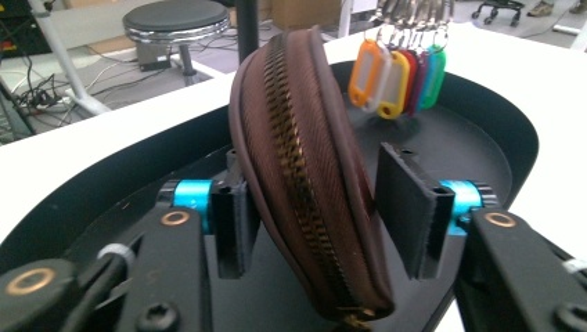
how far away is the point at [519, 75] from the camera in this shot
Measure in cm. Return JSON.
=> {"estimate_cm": 30.8}
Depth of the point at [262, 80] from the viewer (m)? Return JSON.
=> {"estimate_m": 0.081}
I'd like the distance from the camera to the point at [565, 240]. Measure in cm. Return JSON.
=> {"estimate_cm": 15.5}
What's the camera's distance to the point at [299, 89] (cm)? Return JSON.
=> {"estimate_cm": 7.6}
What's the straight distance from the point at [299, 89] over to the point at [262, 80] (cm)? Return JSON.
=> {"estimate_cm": 1.2}
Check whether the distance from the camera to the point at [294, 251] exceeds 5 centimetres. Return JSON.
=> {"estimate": true}
